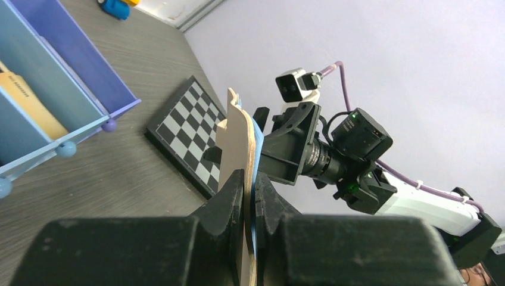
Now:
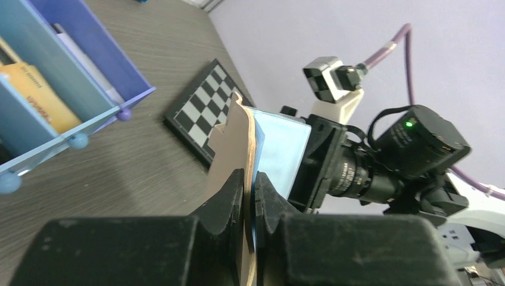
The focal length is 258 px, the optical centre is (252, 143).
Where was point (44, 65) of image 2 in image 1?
[32, 76]
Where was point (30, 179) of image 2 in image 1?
[16, 187]
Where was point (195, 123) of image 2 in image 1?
[175, 136]
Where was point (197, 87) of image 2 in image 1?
[176, 102]
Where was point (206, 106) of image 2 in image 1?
[185, 120]
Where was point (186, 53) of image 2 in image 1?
[164, 69]
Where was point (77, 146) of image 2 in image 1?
[65, 155]
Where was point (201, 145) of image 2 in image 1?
[182, 157]
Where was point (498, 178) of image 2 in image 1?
[448, 183]
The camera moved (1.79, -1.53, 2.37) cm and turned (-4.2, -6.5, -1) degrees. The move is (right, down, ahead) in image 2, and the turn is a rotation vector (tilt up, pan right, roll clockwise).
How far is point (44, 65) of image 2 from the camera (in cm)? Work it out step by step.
Same point in image 1: (32, 76)
Lens distortion: small
Corrected for the turn = (32, 76) rotated by (4.2, 6.5, 1) degrees = (76, 59)
Disparity in x = 76 − 44 = 32 px
Pixels from centre = 76 − 252 = -176 px
Depth = (focal length × move right − pixels from centre × move ahead) / disparity = (258 × 1.79 − (-176) × 2.37) / 32 = (461.82 − (-417.12)) / 32 = 878.94 / 32 = 27.5 cm
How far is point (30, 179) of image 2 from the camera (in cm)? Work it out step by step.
Same point in image 1: (16, 187)
Lens distortion: small
Corrected for the turn = (16, 187) rotated by (4.2, 6.5, 1) degrees = (66, 161)
Disparity in x = 66 − 30 = 36 px
Pixels from centre = 66 − 252 = -186 px
Depth = (focal length × move right − pixels from centre × move ahead) / disparity = (258 × 1.79 − (-186) × 2.37) / 36 = (461.82 − (-440.82)) / 36 = 902.64 / 36 = 25.1 cm
